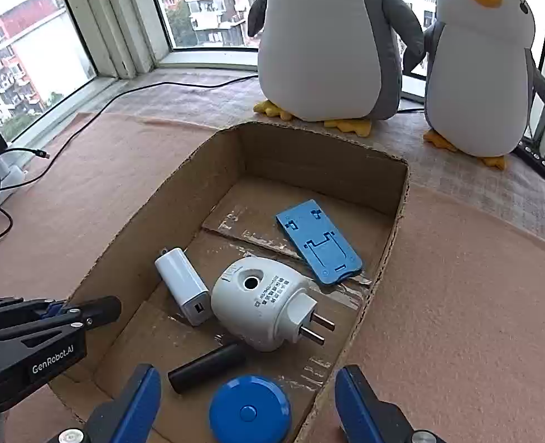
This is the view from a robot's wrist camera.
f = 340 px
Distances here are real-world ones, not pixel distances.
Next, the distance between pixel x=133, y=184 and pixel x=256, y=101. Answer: approx. 20.9 cm
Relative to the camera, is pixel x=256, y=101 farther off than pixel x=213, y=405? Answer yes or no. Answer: yes
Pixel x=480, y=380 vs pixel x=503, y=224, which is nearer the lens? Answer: pixel x=480, y=380
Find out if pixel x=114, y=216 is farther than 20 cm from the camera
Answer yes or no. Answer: yes
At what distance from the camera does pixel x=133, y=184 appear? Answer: approx. 36.9 cm
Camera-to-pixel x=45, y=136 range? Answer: approx. 50.6 cm
